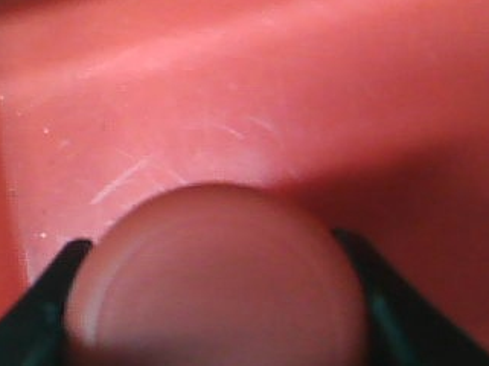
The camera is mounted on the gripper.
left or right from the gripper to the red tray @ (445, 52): right
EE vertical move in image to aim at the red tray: up
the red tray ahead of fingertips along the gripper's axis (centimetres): 7
